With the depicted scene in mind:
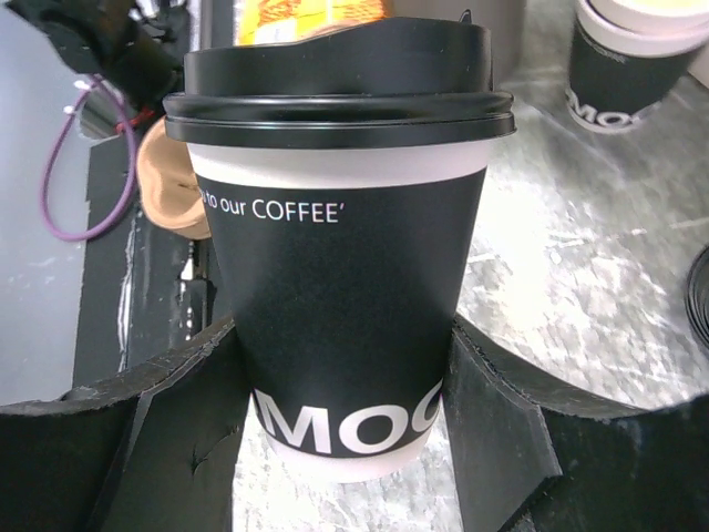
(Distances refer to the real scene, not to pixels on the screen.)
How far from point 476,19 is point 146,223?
1.080 feet

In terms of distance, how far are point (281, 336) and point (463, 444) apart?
5.3 centimetres

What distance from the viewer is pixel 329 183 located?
0.274 feet

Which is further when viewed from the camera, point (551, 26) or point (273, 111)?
point (551, 26)

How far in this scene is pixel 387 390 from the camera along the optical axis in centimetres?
11.5

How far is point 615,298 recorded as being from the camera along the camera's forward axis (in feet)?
0.946

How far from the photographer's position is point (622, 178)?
30.9 centimetres

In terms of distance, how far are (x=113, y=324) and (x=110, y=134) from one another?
20.8cm

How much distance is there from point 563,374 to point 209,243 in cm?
30.4

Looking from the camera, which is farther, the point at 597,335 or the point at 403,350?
the point at 597,335

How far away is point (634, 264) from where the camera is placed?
29.1cm

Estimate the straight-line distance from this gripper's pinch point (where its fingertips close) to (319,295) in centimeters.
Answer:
5.3

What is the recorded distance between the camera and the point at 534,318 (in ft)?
0.977

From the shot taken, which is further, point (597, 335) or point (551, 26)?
point (551, 26)

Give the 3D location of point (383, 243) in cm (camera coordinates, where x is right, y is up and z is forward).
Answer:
(0.4, 0.4, 9.2)

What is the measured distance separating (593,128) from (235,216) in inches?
12.25

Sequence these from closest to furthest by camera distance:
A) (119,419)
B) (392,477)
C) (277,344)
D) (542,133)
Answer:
(119,419), (277,344), (392,477), (542,133)

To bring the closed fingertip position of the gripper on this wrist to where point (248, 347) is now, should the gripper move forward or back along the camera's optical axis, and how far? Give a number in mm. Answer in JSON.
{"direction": "back", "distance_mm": 31}

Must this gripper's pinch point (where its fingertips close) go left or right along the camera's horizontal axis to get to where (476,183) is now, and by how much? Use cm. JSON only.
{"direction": "right", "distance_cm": 3.2}

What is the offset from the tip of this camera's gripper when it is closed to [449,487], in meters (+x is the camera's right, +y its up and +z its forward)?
(0.062, -0.127, 0.133)

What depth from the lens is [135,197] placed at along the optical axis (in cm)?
42.1

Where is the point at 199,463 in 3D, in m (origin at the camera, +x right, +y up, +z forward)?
(-0.036, -0.044, 0.095)

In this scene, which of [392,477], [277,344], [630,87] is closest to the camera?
[277,344]

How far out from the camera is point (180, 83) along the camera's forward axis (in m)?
0.443

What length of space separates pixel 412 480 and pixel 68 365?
318 mm

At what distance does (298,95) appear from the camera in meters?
0.081

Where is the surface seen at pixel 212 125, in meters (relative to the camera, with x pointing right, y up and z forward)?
(-0.029, 0.026, 0.083)
